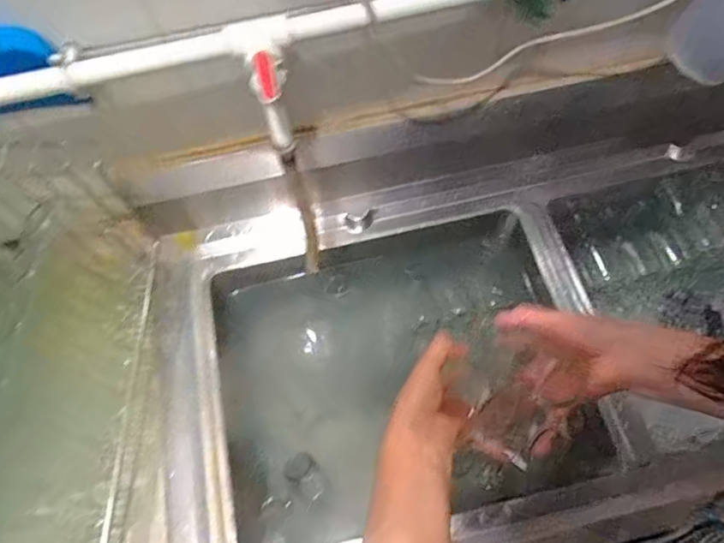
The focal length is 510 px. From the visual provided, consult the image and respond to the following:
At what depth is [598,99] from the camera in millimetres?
768

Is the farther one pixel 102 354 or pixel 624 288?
pixel 624 288

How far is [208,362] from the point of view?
28.32 inches

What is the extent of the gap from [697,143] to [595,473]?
21.83 inches

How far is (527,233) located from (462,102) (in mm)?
224

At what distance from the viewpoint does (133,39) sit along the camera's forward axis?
1.806ft

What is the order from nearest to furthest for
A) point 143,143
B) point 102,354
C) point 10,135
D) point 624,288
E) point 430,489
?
1. point 430,489
2. point 10,135
3. point 102,354
4. point 143,143
5. point 624,288

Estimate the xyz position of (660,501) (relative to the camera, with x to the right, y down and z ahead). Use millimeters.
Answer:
(369, 285, 628)

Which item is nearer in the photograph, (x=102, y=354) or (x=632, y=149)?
(x=102, y=354)

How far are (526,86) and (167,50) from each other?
18.87 inches

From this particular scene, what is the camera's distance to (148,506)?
0.612 meters

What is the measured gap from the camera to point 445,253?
0.827 m

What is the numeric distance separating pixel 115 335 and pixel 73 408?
0.098 metres

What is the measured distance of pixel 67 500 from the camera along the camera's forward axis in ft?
1.815

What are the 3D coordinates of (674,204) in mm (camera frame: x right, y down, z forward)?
(525, -113, 851)

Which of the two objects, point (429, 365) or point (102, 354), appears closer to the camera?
point (429, 365)

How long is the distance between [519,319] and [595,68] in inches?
16.85

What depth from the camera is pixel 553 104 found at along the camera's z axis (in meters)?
0.763

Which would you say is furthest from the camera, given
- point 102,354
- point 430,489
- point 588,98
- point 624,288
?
point 624,288

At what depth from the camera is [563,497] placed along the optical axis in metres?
0.642

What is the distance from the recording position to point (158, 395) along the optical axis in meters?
0.669

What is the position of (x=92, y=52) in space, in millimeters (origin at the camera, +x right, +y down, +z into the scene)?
(-281, -229, 529)

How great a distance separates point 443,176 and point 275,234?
28.1 cm
